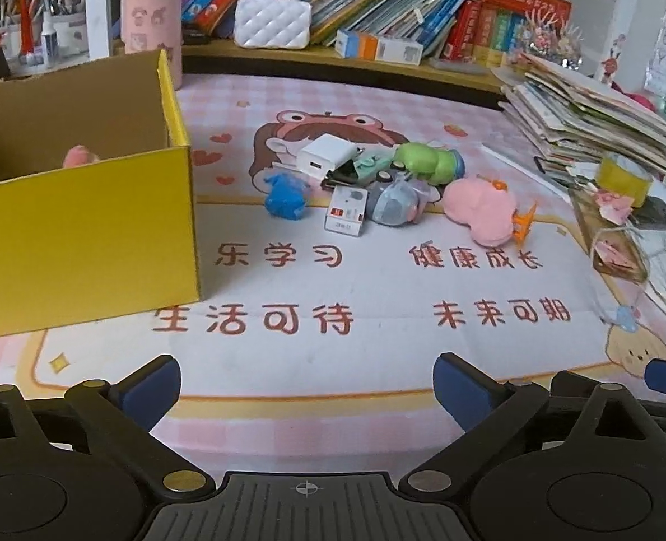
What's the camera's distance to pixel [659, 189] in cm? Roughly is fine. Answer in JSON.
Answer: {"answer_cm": 55}
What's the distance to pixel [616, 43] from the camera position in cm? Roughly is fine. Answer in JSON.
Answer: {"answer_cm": 61}
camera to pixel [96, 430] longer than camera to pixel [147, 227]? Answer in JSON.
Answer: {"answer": false}
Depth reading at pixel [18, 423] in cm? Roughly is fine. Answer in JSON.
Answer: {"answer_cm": 6}
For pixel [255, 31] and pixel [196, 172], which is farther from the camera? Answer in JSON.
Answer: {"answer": "pixel [255, 31]"}
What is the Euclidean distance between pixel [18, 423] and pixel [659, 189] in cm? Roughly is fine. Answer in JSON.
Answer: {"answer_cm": 82}
